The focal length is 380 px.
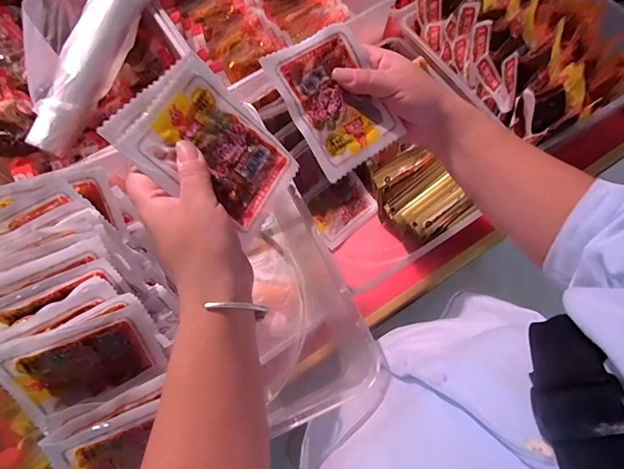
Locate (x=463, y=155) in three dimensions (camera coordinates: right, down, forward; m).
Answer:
(0.135, -0.070, 0.341)

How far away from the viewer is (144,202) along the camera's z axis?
25.1 cm

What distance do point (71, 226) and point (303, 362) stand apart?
258 mm

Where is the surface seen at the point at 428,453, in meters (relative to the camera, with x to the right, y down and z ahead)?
(0.060, 0.113, 0.199)

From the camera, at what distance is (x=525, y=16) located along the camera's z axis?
19.31 inches

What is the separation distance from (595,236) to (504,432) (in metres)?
0.19

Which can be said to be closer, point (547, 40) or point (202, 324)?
point (202, 324)

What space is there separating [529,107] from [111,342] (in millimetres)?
525

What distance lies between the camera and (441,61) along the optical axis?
0.56 metres

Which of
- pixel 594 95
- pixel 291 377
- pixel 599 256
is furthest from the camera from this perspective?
pixel 594 95

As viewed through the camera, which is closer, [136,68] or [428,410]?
[428,410]

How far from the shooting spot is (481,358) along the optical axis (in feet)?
0.77

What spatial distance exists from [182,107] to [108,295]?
0.17m

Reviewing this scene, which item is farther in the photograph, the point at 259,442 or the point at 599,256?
the point at 599,256

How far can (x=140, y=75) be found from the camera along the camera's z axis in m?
0.59

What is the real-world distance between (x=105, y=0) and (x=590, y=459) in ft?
2.12

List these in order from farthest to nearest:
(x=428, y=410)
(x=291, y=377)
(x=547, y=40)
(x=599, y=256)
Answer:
(x=547, y=40), (x=291, y=377), (x=599, y=256), (x=428, y=410)

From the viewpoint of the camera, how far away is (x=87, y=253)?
32.5cm

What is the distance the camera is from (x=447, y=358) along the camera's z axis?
258 millimetres

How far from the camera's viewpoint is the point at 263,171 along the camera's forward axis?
0.30m

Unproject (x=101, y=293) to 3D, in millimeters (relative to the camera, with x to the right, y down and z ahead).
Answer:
(-173, 48, 315)

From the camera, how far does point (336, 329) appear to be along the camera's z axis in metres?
0.42

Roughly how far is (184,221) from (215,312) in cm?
5.9
